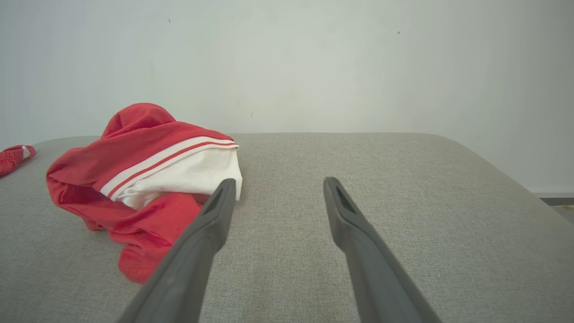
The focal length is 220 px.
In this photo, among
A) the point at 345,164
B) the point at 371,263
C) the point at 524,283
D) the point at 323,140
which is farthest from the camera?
the point at 323,140

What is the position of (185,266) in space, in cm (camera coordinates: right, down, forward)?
(-3.1, 2.7, 6.5)

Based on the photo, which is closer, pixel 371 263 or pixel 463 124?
pixel 371 263

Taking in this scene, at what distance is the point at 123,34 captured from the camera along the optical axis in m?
0.571

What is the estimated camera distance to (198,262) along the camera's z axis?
6.9cm

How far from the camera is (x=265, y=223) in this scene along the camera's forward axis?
0.829 feet

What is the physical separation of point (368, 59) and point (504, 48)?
34.4 cm

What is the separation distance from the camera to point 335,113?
0.644 meters

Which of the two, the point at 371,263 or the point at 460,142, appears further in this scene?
the point at 460,142

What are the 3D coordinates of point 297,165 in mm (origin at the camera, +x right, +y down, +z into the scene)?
(15, -19, 352)

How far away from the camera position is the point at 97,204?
215mm

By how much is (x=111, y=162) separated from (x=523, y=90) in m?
0.926

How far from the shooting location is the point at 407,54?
556 mm

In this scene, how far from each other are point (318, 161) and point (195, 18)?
0.507 metres

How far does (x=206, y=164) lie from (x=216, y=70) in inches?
18.55

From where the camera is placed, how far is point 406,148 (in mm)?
413

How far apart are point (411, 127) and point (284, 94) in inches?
15.34

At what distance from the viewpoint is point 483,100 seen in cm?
59.5

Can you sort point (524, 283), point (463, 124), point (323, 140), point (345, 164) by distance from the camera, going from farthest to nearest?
point (463, 124), point (323, 140), point (345, 164), point (524, 283)

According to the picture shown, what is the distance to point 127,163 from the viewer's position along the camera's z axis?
8.51 inches

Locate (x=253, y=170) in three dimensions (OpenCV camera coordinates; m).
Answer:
(-0.054, -0.011, 0.341)

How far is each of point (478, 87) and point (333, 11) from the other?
0.443m
